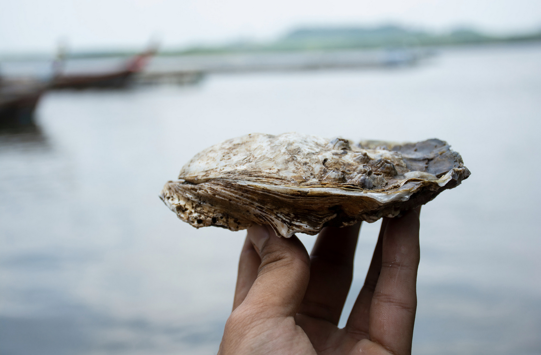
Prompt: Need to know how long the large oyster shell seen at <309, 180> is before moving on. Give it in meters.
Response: 0.120

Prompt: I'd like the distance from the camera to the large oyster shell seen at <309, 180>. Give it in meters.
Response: 0.195

